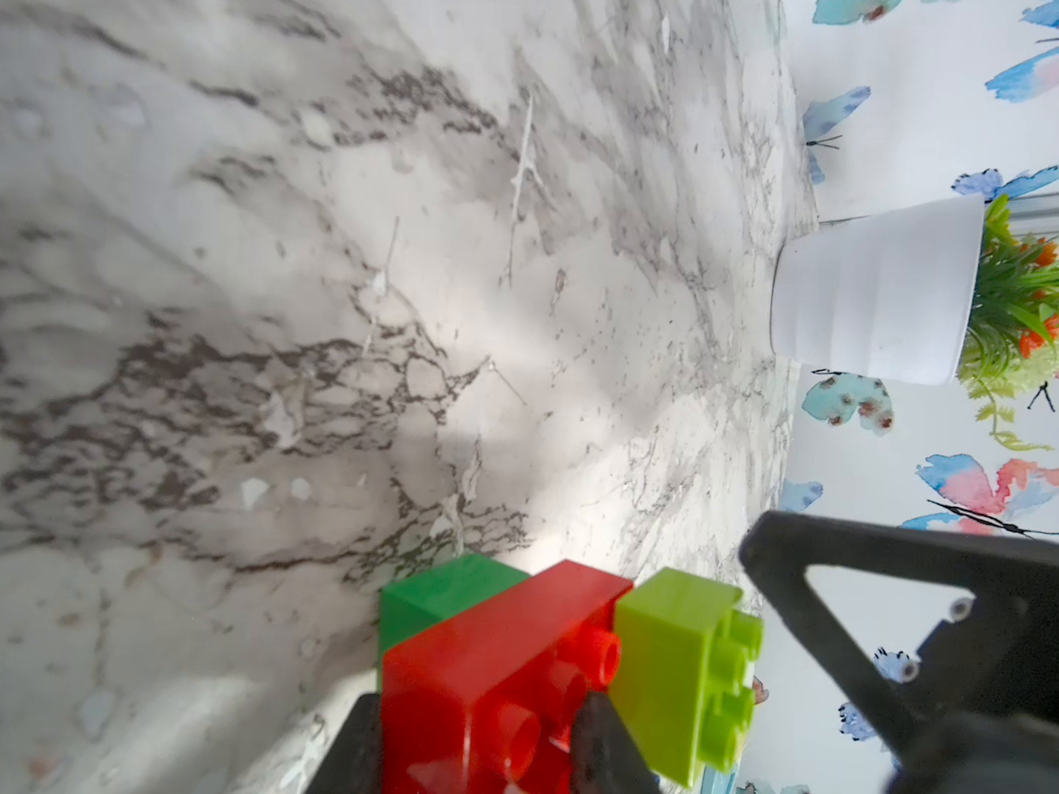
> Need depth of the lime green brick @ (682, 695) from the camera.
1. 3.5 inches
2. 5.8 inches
1
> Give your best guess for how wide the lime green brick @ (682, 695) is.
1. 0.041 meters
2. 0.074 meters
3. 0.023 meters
3
